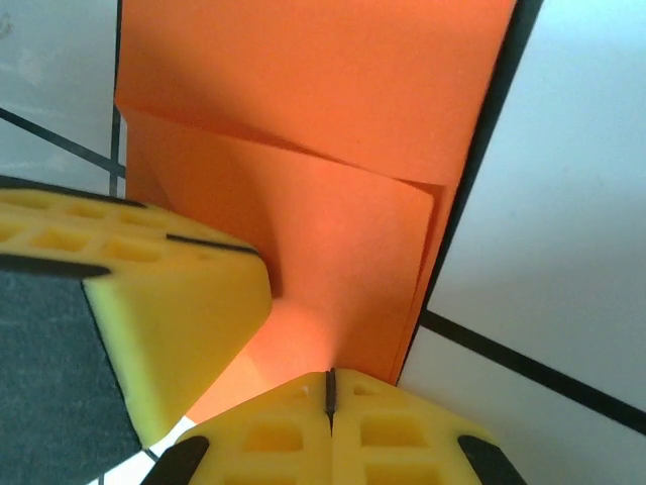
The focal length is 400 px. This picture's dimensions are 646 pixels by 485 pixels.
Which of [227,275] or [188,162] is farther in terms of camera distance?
[188,162]

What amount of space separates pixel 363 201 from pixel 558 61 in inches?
1.57

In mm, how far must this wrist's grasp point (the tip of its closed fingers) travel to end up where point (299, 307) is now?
21

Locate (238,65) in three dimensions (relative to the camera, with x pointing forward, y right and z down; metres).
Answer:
(0.091, -0.019, -0.042)

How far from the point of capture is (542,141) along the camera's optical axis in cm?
6.4

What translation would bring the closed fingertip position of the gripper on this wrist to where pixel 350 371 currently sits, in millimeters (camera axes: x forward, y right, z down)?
(-6, 4, -7)

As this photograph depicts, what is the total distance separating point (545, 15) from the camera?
60 mm

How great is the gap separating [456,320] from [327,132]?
46 mm

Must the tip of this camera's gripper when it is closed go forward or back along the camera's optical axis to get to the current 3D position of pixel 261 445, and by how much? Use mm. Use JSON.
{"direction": "back", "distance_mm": 21}

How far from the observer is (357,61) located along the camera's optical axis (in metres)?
0.077

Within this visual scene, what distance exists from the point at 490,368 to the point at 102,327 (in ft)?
0.228

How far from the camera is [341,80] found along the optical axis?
0.079 meters

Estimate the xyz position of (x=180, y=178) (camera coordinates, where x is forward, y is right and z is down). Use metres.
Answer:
(0.107, -0.038, -0.018)

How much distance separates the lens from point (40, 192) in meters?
0.095

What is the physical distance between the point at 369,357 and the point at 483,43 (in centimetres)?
6.4

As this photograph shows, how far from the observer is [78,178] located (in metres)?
0.134

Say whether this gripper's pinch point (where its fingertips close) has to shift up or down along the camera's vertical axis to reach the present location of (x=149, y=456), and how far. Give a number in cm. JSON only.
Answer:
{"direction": "down", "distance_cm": 4.4}

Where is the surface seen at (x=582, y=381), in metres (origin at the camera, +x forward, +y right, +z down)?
(0.069, 0.045, 0.023)

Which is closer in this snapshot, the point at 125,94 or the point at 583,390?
the point at 583,390

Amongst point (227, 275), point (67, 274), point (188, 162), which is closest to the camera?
point (67, 274)

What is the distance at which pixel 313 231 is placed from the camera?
8.9 centimetres

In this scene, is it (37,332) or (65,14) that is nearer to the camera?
(37,332)

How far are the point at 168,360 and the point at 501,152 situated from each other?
2.72 inches

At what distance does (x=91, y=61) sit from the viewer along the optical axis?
0.117m

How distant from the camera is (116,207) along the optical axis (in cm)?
9.9

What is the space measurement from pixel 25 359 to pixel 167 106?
7.0 centimetres

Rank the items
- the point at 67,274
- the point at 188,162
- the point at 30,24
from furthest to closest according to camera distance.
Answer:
the point at 30,24, the point at 188,162, the point at 67,274
